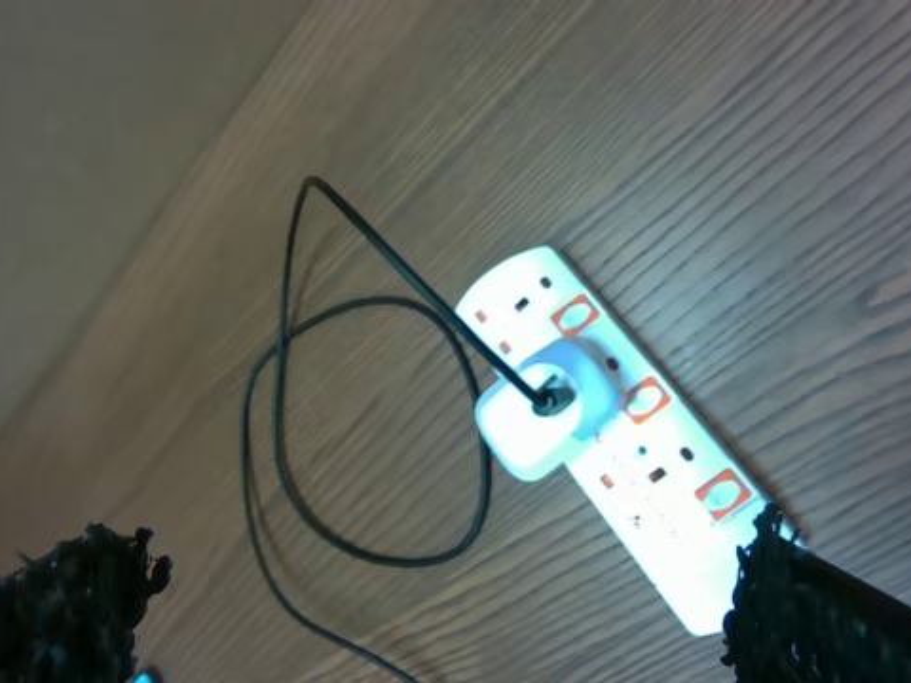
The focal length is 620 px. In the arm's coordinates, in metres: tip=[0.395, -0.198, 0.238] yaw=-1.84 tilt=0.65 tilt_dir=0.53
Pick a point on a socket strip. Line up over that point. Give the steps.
Socket strip: pixel (651, 465)
Going straight down, the gripper lands at: (674, 416)
Gap right in the image ≈ -0.010 m
Gap up in the image ≈ -0.024 m
Image right, in the arm's axes = (cos(yaw), sin(yaw)) = (cos(-1.84), sin(-1.84)) = (-0.266, -0.964)
Image up, in the arm's axes = (-sin(yaw), cos(yaw)) = (0.964, -0.266)
Move = gap right · image right + gap up · image up = -0.010 · (-0.266, -0.964) + (-0.024) · (0.964, -0.266) = (-0.020, 0.016) m
New position = tip + move = (0.395, -0.198) + (-0.020, 0.016) = (0.375, -0.182) m
Length of the move = √((-0.020)² + 0.016²) = 0.026 m
Already lined up (within 0.02 m)? 0.026 ≥ 0.02, so no
